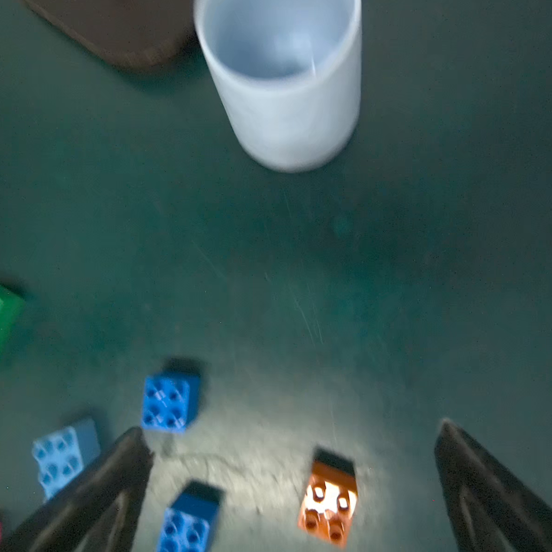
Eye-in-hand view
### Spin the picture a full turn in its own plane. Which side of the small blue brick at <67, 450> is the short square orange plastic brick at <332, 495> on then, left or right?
Right.

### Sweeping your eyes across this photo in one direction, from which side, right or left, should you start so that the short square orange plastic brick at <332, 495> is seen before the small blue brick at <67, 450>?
Right.

